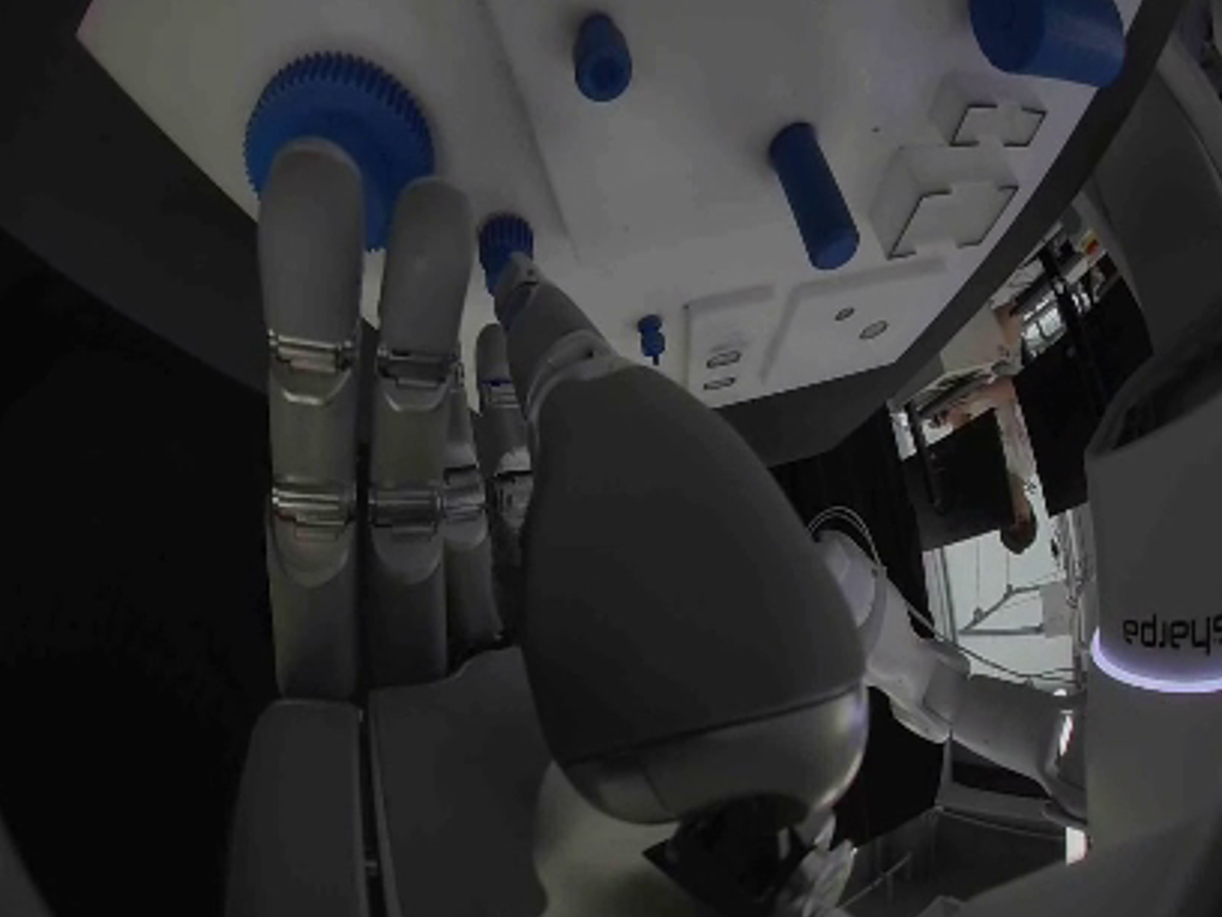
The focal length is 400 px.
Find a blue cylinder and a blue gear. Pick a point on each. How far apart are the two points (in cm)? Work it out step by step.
Blue cylinder: at (822, 211), depth ~ 9.7 cm
Blue gear: at (345, 103), depth ~ 8.5 cm
Offset in the image plane ~ 13.2 cm
Depth offset = 9.7 - 8.5 = 1.2 cm
Total distance = sqrt(offset in the image plane**2 + depth offset**2) = sqrt(13.2**2 + 1.2**2) = 13.3 cm
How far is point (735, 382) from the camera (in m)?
0.29
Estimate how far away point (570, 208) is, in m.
0.13
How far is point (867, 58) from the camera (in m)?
0.08
